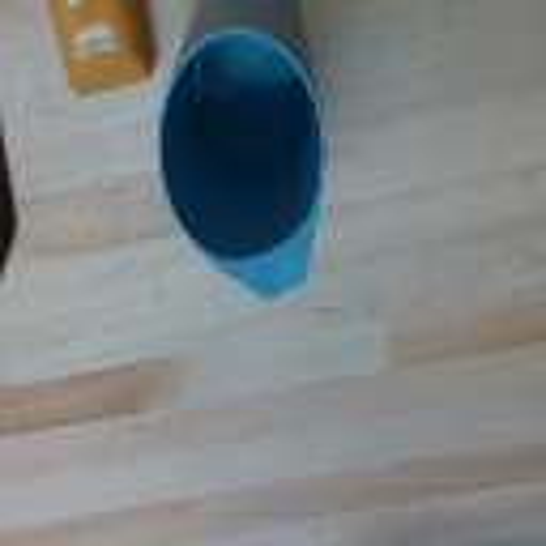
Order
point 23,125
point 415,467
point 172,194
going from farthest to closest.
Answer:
point 415,467 → point 23,125 → point 172,194

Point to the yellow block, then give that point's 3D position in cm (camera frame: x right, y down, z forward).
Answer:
(100, 44), at (-9.4, -9.2, 28.8)

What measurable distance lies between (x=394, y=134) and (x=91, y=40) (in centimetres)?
18.6

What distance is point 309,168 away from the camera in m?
0.272

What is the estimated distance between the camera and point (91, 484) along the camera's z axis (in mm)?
445

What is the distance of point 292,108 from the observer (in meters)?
0.335

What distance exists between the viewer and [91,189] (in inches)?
13.84

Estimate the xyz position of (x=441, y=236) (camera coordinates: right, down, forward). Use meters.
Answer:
(0.116, -0.018, 0.366)

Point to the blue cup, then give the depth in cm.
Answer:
(241, 138), 34.3 cm

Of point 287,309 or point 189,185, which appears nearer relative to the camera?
point 189,185

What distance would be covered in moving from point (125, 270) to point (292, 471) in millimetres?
187

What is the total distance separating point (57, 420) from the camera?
16.56 inches

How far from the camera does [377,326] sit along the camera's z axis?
1.283ft

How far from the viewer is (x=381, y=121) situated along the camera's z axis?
1.103ft

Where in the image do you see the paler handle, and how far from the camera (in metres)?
[283, 262], 0.266 metres

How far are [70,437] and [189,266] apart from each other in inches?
6.12

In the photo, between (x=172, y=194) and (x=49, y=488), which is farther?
(x=49, y=488)

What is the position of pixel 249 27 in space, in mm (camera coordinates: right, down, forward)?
(-10, -76, 220)

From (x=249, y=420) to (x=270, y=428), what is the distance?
0.060 ft

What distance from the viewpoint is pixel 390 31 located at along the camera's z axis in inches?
12.47
